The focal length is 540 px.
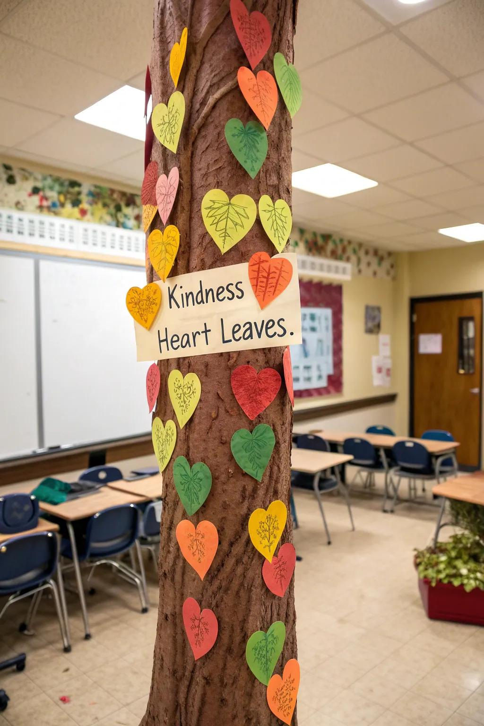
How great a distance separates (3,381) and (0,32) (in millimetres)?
2186

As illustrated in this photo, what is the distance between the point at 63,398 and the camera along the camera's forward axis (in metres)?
4.05

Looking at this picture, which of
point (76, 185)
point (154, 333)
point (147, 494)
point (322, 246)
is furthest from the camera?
point (322, 246)

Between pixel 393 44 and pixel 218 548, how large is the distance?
2401mm

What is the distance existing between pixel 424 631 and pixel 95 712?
69.3 inches

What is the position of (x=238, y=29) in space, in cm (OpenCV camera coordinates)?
(-1, -59, 95)

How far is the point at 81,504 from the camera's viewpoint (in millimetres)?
3240

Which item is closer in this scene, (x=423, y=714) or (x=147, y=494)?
(x=423, y=714)

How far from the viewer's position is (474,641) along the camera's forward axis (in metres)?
2.84

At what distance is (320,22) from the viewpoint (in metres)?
2.25

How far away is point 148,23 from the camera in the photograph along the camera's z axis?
224 centimetres

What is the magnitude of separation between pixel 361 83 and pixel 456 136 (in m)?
1.05

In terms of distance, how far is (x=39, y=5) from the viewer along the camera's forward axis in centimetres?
211

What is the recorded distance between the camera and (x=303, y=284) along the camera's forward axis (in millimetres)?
6145

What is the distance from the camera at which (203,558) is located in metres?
0.99

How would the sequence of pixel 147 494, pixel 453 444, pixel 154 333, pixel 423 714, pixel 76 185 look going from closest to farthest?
pixel 154 333
pixel 423 714
pixel 147 494
pixel 76 185
pixel 453 444

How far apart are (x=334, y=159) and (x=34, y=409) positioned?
111 inches

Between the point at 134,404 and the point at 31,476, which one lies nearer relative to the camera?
the point at 31,476

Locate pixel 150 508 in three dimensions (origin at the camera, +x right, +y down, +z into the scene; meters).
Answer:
(-0.57, 0.91, 3.33)

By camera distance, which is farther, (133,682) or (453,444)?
(453,444)

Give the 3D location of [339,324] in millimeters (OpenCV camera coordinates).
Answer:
(1207, -484, 6656)

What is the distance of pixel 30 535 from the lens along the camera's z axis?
2594 millimetres

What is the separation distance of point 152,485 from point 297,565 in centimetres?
120
